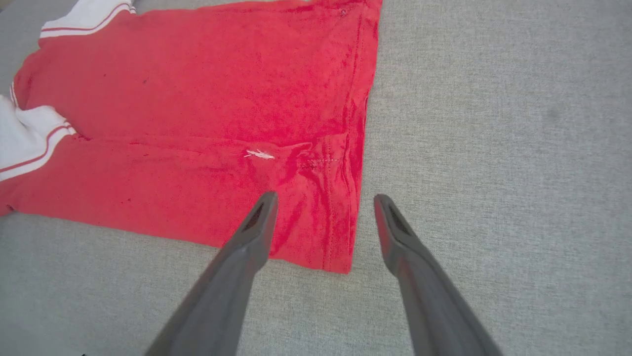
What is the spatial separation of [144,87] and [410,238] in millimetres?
284

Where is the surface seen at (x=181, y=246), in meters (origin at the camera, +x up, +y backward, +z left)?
(-0.060, -0.204, 0.114)

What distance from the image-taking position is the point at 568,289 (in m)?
0.15

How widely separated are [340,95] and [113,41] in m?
0.28

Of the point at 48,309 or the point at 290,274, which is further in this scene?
the point at 48,309

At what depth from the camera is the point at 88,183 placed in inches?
9.10

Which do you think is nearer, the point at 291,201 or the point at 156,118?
the point at 291,201

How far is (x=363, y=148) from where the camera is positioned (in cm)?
18.1

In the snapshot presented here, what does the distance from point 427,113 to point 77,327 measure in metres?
0.37

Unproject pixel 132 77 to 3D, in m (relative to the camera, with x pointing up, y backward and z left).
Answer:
(0.103, -0.250, 0.194)

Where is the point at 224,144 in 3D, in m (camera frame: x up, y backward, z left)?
(0.027, -0.207, 0.078)

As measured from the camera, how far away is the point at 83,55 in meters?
0.28

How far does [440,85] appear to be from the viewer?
186 millimetres

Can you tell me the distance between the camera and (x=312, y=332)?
0.18 m

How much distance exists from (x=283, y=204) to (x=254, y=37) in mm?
164

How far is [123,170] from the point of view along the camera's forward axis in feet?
0.74

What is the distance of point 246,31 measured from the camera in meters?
0.23

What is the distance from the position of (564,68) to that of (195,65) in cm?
31.2

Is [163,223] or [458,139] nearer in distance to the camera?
[458,139]

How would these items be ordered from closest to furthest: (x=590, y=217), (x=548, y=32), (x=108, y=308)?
(x=590, y=217)
(x=548, y=32)
(x=108, y=308)

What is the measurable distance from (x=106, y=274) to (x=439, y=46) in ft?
1.16

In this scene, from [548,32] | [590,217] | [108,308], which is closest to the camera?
[590,217]

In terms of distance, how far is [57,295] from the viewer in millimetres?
228
